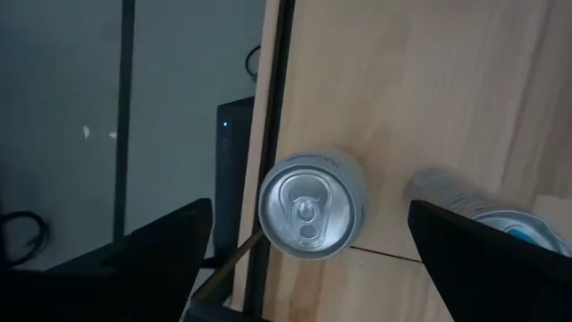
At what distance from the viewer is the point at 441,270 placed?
89 mm

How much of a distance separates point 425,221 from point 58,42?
1.899 meters

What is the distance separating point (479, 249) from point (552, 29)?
0.289m

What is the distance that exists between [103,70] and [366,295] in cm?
156.2

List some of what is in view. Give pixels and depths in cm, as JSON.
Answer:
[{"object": "silver-topped can", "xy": [312, 207], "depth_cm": 16.1}]

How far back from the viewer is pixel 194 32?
1242mm

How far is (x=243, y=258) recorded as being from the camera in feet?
1.133

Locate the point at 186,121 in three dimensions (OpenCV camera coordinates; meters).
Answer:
(-0.457, -0.193, 1.302)

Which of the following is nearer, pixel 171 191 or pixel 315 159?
pixel 315 159

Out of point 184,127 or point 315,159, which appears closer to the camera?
point 315,159

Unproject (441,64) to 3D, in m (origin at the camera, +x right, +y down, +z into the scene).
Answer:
(0.126, -0.081, 0.235)

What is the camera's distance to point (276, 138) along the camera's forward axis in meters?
0.303

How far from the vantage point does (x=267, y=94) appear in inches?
12.10

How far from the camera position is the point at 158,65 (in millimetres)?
1304

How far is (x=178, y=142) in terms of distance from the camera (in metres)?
1.327

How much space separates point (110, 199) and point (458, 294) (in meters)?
1.682

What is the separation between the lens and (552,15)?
0.249 meters

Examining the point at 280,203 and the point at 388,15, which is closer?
the point at 280,203
